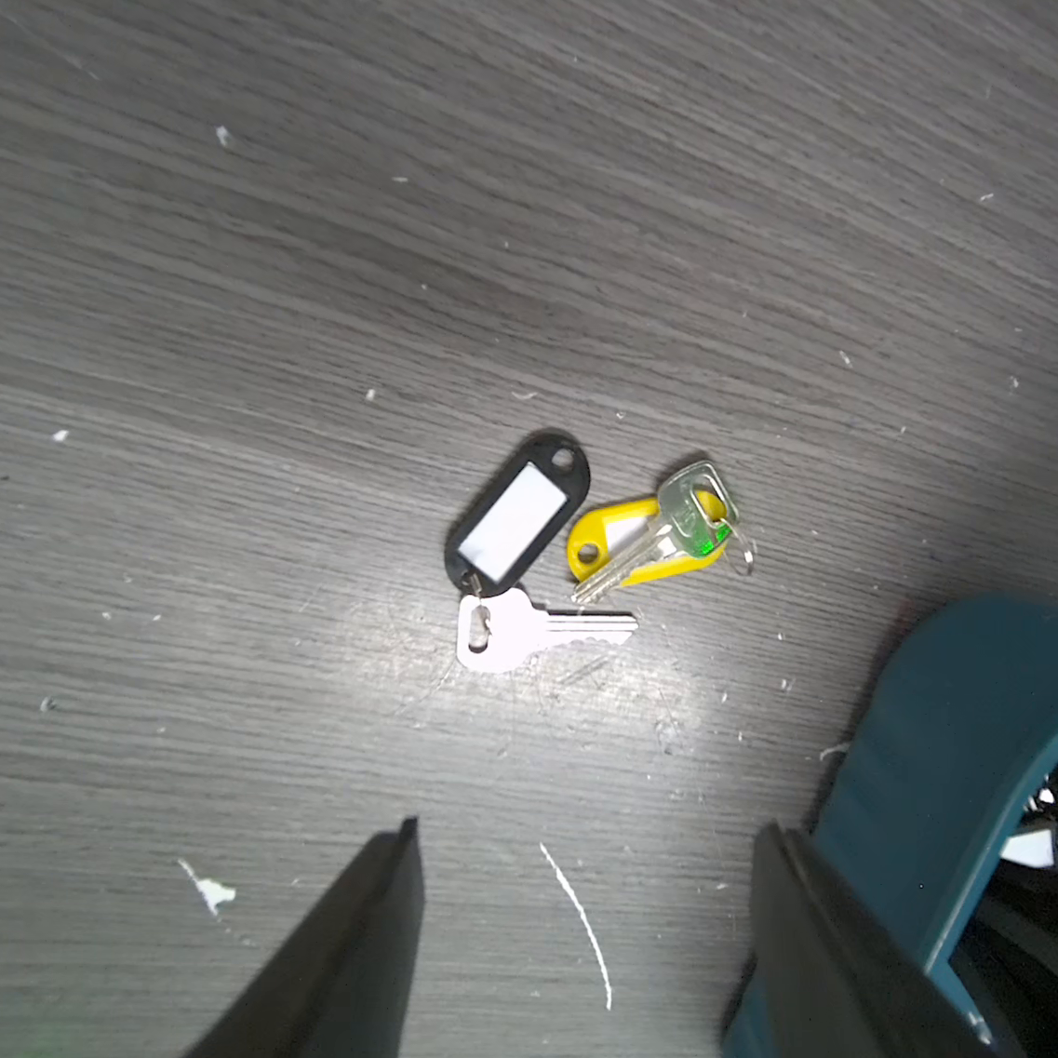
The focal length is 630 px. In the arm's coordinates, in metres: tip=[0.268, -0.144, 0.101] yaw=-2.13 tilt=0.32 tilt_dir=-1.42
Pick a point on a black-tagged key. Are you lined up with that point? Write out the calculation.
Black-tagged key: at (518, 522)
Where the gripper would land: (495, 627)
Error right in the picture: about 0.007 m
Error up in the picture: about 0.029 m
Picture right, in the arm's axes = (cos(yaw), sin(yaw)) = (cos(-2.13), sin(-2.13)) = (-0.531, -0.848)
Picture up, in the arm's axes = (-sin(yaw), cos(yaw)) = (0.848, -0.531)
Move = error right * picture right + error up * picture up = 0.007 * (-0.531, -0.848) + 0.029 * (0.848, -0.531) = (0.021, -0.021) m
Goal = tip + move = (0.268, -0.144) + (0.021, -0.021) = (0.289, -0.165) m
Length of the move = sqrt(0.021^2 + (-0.021)^2) = 0.030 m
Lined up (within 0.02 m)? 0.030 >= 0.02, so no
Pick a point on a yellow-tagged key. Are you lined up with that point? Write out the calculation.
Yellow-tagged key: at (642, 542)
Where the gripper would land: (495, 627)
Error right in the picture: about 0.042 m
Error up in the picture: about 0.022 m
Picture right, in the arm's axes = (cos(yaw), sin(yaw)) = (cos(-2.13), sin(-2.13)) = (-0.531, -0.848)
Picture up, in the arm's axes = (-sin(yaw), cos(yaw)) = (0.848, -0.531)
Move = error right * picture right + error up * picture up = 0.042 * (-0.531, -0.848) + 0.022 * (0.848, -0.531) = (-0.004, -0.047) m
Goal = tip + move = (0.268, -0.144) + (-0.004, -0.047) = (0.264, -0.191) m
Length of the move = sqrt((-0.004)^2 + (-0.047)^2) = 0.047 m
Lined up (within 0.02 m)? 0.047 >= 0.02, so no
